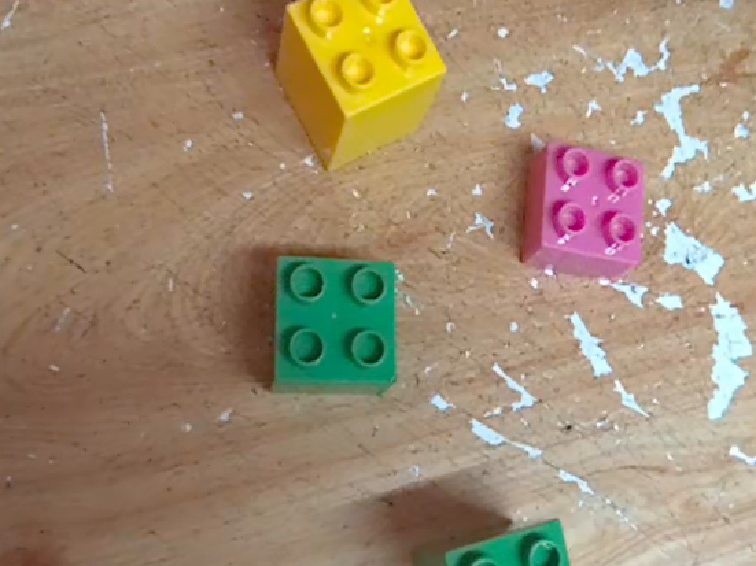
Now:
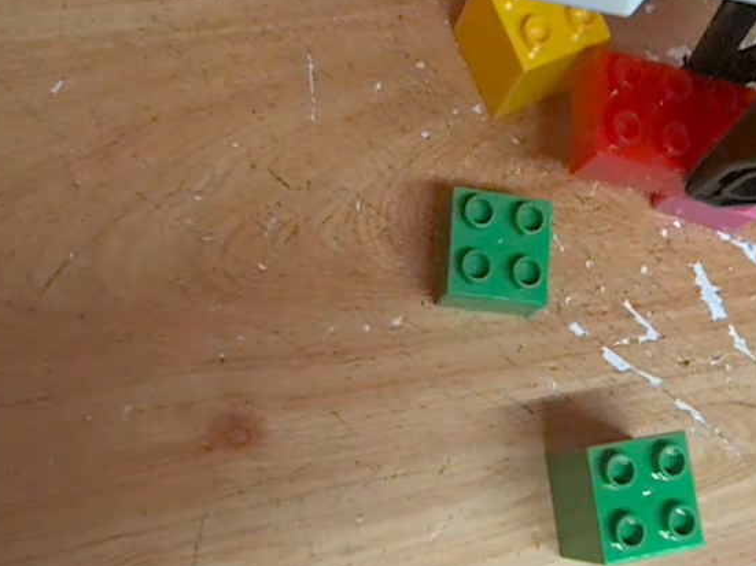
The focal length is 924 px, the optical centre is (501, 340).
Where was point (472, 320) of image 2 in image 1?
[315, 404]
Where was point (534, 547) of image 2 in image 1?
out of view
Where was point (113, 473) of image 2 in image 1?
out of view
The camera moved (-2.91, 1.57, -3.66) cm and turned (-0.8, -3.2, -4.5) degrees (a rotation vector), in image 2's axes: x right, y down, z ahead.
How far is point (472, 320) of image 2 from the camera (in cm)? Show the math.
Match in image 1: (315, 404)
Lens distortion: small
Corrected for the turn = (315, 404) rotated by (0.8, 3.2, 4.5) degrees = (364, 378)
Disparity in x = 364 − 472 = -108 px
Pixels from centre = 364 − 501 = -137 px
Depth = (focal length × move right − pixels from centre × move ahead) / disparity = (924 × (-2.91) − (-137) × (-3.66)) / (-108) = (-2688.84 − 501.42) / (-108) = -3190.26 / (-108) = 29.5 cm
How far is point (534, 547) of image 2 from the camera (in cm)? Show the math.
Match in image 1: out of view, so can't triangulate
Estimated depth ≈ 28.8 cm
